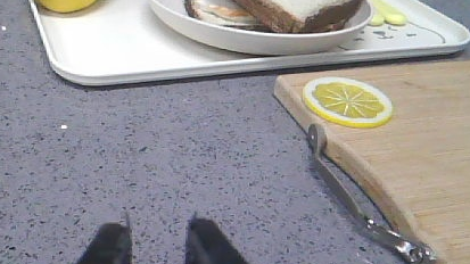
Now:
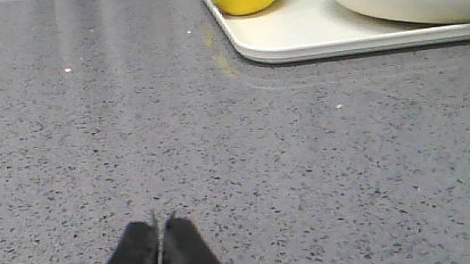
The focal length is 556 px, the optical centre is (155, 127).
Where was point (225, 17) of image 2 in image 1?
[44, 15]
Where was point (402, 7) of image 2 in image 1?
[211, 36]
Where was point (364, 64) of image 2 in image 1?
[173, 93]
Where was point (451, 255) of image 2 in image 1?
out of view
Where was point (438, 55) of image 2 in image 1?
[239, 87]
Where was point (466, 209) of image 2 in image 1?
out of view
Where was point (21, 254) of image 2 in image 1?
out of view
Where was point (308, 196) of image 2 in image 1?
out of view
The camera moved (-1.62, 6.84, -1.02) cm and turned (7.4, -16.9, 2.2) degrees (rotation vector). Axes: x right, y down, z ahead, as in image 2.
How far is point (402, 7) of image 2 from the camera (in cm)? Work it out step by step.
Match in image 1: (211, 36)
Lens distortion: small
With the camera's turn undone = (211, 36) rotated by (-7.4, 16.9, -2.2) degrees = (383, 99)
Parallax in y = 99 - 7 = 92 px
Pixels from centre = 99 - 127 = -28 px
Depth = (focal length * move down - pixels from centre * move ahead) / parallax = (556 * 6.84 - (-28) * (-1.02)) / 92 = (3803.04 - 28.56) / 92 = 3774.48 / 92 = 41.0 cm
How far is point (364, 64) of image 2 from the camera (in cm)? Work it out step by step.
Match in image 1: (173, 93)
Lens distortion: small
With the camera's turn undone = (173, 93) rotated by (-7.4, 16.9, -2.2) degrees = (344, 162)
Parallax in y = 162 - 64 = 98 px
Pixels from centre = 162 - 127 = 35 px
Depth = (focal length * move down - pixels from centre * move ahead) / parallax = (556 * 6.84 - 35 * (-1.02)) / 98 = (3803.04 - (-35.7)) / 98 = 3838.74 / 98 = 39.2 cm
